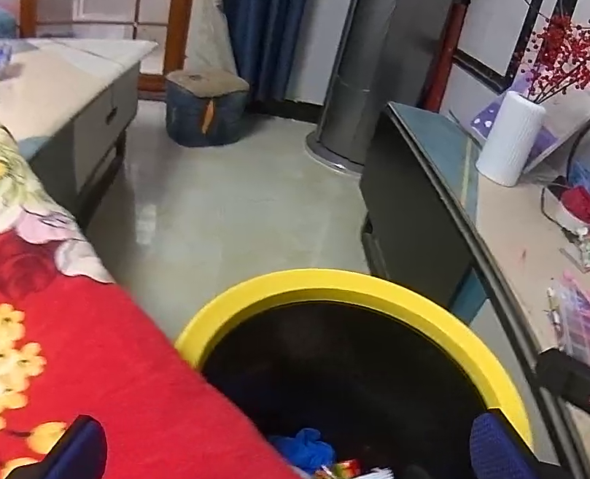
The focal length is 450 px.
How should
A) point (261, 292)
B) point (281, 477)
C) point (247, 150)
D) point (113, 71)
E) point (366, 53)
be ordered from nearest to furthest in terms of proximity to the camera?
point (281, 477) < point (261, 292) < point (113, 71) < point (366, 53) < point (247, 150)

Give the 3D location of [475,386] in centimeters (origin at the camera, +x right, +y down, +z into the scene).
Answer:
(15.2, 11.9, 34.0)

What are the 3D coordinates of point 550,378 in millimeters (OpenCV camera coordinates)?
(113, 57, 167)

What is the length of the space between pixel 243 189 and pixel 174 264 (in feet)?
1.513

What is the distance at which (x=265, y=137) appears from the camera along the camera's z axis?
1.864 metres

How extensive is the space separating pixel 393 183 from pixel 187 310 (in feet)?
1.886

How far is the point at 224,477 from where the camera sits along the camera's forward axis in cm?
16.4

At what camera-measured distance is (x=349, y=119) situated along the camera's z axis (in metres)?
1.695

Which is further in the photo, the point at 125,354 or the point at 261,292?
the point at 261,292

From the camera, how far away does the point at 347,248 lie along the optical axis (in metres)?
1.345

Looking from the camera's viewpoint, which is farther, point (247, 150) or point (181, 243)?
point (247, 150)

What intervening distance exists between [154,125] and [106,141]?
646 millimetres

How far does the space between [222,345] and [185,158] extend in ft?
4.482

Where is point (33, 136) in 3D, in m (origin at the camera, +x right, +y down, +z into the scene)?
(-0.450, -0.194, 0.678)

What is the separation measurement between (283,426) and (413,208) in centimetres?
61.1

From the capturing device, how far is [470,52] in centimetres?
152.4

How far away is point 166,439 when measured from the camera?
17.1 cm

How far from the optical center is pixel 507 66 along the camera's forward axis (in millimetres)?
1276

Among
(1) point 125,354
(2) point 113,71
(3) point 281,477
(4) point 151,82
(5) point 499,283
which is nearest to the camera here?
(3) point 281,477

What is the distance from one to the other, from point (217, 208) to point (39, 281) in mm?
1165

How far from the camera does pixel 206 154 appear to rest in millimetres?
1647

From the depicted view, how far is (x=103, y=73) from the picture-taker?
1.005 m
